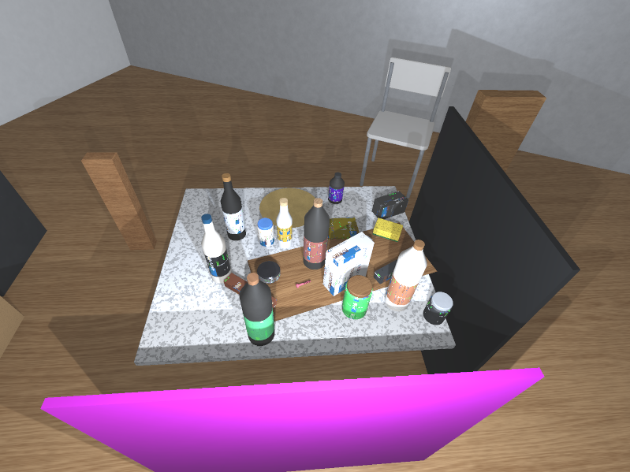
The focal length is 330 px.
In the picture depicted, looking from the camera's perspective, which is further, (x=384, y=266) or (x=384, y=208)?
(x=384, y=208)

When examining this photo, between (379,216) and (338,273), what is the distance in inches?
18.63

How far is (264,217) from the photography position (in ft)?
4.742

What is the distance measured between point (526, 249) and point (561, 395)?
3.817 ft

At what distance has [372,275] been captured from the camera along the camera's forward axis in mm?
1280

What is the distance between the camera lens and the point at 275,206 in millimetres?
1520

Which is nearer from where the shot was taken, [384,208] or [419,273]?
[419,273]

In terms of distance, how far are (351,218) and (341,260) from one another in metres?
0.440

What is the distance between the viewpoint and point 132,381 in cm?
159.1

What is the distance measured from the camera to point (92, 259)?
6.816ft

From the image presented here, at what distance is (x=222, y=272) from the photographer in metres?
1.185

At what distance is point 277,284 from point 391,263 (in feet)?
1.435

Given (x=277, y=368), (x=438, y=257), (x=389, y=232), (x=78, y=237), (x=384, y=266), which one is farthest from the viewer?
(x=78, y=237)

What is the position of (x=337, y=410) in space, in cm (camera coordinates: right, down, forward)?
(5.6, 42.3, 80.5)

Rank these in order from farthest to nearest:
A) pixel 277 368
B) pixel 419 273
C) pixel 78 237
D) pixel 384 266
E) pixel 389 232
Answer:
pixel 78 237 → pixel 277 368 → pixel 389 232 → pixel 384 266 → pixel 419 273

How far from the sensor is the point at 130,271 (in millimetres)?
2029

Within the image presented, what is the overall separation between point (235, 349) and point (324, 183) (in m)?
1.858

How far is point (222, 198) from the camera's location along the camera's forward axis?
1.236 m

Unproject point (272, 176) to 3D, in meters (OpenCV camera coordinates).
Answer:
(-0.350, -0.494, 2.741)

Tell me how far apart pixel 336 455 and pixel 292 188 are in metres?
1.099

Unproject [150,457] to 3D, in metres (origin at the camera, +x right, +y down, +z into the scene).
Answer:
(-0.498, 0.672, 1.012)

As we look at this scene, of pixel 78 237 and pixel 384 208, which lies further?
pixel 78 237

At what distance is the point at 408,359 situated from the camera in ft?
5.657
